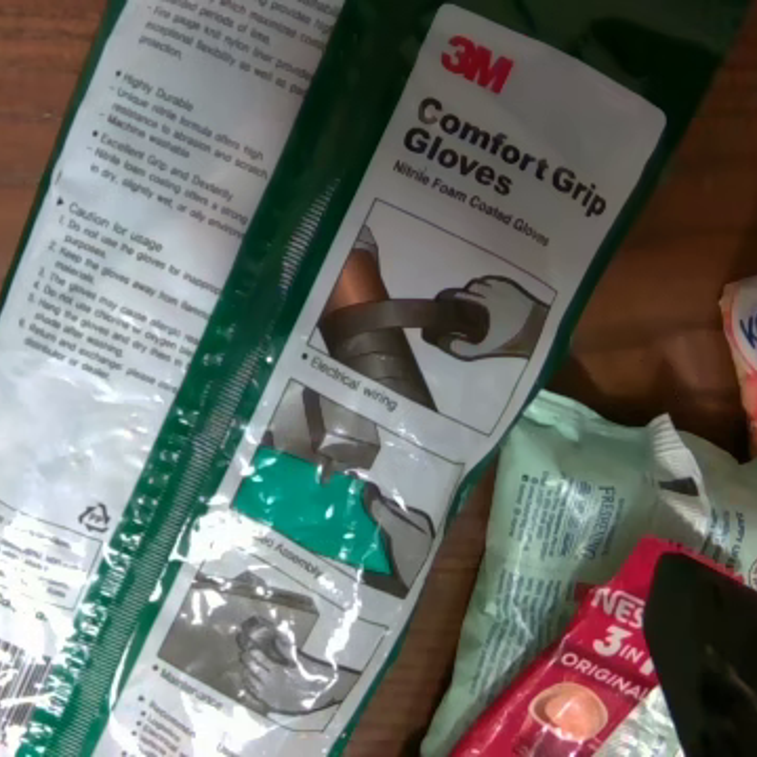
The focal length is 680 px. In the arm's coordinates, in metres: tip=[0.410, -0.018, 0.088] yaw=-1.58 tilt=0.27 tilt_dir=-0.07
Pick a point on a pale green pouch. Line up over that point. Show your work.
Pale green pouch: at (602, 482)
Spot straight below the gripper: (282, 463)
Gap right in the image ≈ 0.078 m
Gap up in the image ≈ -0.003 m
Image right, in the arm's axes = (cos(yaw), sin(yaw)) = (cos(-1.58), sin(-1.58)) = (-0.009, -1.000)
Image up, in the arm's axes = (-sin(yaw), cos(yaw)) = (1.000, -0.009)
Move = gap right × image right + gap up × image up = 0.078 × (-0.009, -1.000) + (-0.003) × (1.000, -0.009) = (-0.004, -0.078) m
Goal = tip + move = (0.410, -0.018) + (-0.004, -0.078) = (0.406, -0.096) m
Length of the move = √((-0.004)² + (-0.078)²) = 0.078 m
Lined up to begin with (within 0.02 m)? 0.078 ≥ 0.02, so no
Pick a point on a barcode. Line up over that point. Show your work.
Barcode: at (1, 680)
Spot straight below the gripper: (282, 463)
Gap right in the image ≈ -0.078 m
Gap up in the image ≈ -0.065 m
Image right, in the arm's axes = (cos(yaw), sin(yaw)) = (cos(-1.58), sin(-1.58)) = (-0.009, -1.000)
Image up, in the arm's axes = (-sin(yaw), cos(yaw)) = (1.000, -0.009)
Move = gap right × image right + gap up × image up = -0.078 × (-0.009, -1.000) + (-0.065) × (1.000, -0.009) = (-0.064, 0.079) m
Goal = tip + move = (0.410, -0.018) + (-0.064, 0.079) = (0.346, 0.061) m
Length of the move = √((-0.064)² + 0.079²) = 0.102 m
Lined up to begin with (within 0.02 m)? 0.102 ≥ 0.02, so no
